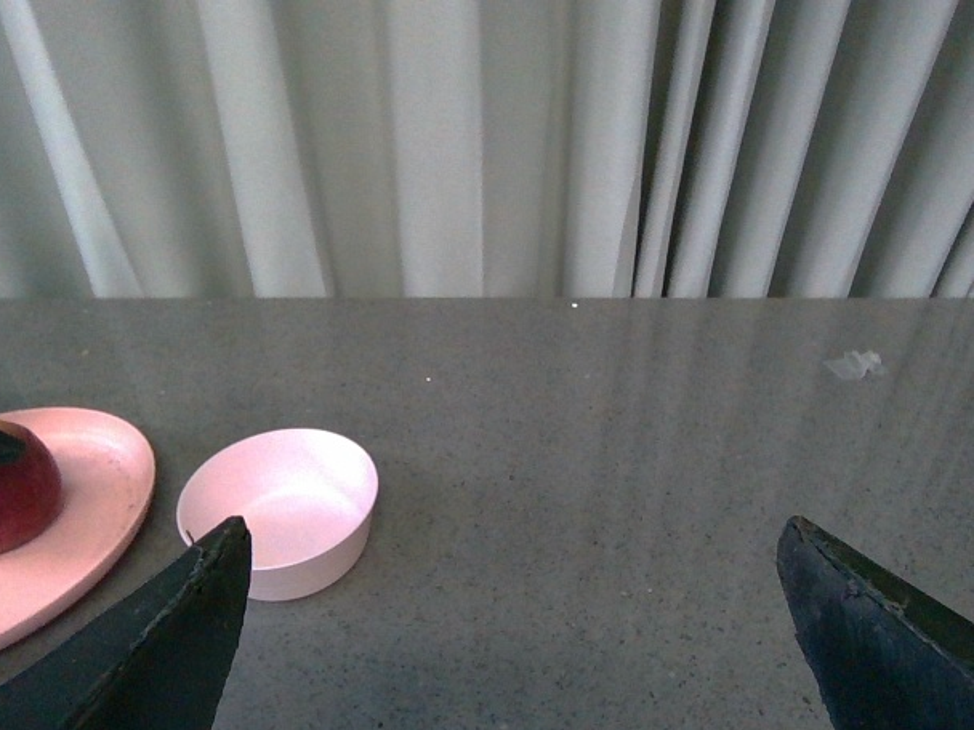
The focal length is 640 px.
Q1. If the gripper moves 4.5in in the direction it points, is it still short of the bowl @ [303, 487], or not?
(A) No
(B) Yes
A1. B

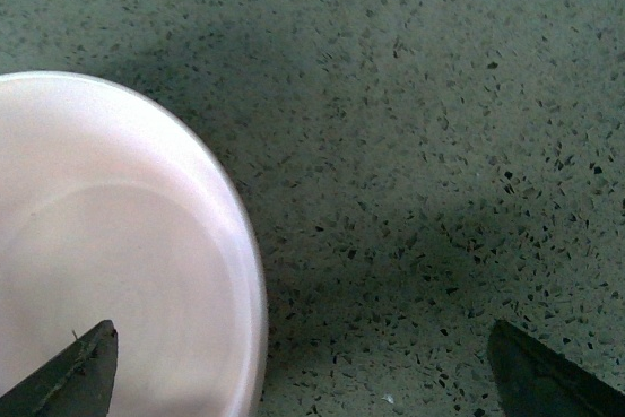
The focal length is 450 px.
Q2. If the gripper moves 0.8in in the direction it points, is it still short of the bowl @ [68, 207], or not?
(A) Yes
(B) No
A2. A

